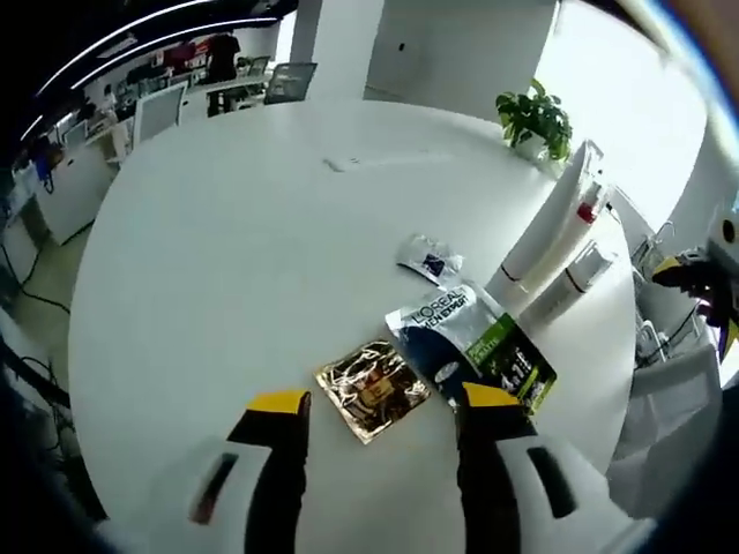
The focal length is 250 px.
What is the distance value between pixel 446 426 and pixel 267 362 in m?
0.141

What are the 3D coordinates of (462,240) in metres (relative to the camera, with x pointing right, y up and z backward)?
(0.112, 0.046, -0.292)

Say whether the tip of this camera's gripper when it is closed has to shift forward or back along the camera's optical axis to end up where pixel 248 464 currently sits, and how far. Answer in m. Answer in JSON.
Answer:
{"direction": "back", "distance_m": 0.075}

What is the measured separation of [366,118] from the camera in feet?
1.978

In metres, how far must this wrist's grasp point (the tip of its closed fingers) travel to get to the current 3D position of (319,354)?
0.062

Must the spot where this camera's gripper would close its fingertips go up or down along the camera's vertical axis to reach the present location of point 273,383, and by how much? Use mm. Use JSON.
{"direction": "down", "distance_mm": 25}

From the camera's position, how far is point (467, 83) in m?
1.869

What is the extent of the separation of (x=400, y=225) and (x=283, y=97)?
1.958 meters

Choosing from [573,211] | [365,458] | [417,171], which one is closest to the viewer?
[365,458]

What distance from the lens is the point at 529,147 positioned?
2.350 feet

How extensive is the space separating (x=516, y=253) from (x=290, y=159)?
1.181ft

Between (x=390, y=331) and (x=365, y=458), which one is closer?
(x=365, y=458)

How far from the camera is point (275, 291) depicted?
0.199 m

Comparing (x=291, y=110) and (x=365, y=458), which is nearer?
(x=365, y=458)

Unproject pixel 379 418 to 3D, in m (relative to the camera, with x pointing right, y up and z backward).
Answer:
(0.004, -0.097, -0.148)

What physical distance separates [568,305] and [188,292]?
1.149 ft

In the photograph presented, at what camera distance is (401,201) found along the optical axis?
32.0 centimetres

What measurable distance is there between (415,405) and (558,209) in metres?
0.190

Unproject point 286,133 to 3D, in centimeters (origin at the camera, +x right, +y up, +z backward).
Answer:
(-19.0, 31.5, -44.2)

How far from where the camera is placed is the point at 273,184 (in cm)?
30.3

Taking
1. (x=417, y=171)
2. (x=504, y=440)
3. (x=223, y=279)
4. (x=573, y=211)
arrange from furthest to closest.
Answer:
(x=417, y=171), (x=223, y=279), (x=573, y=211), (x=504, y=440)

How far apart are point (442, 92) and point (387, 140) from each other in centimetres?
257.5

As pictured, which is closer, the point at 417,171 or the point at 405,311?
the point at 405,311

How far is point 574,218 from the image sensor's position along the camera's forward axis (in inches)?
6.44

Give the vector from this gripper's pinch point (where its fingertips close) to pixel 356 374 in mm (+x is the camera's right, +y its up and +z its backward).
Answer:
(-10, -19, -41)

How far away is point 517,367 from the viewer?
0.605ft

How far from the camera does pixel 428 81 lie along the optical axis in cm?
217.0
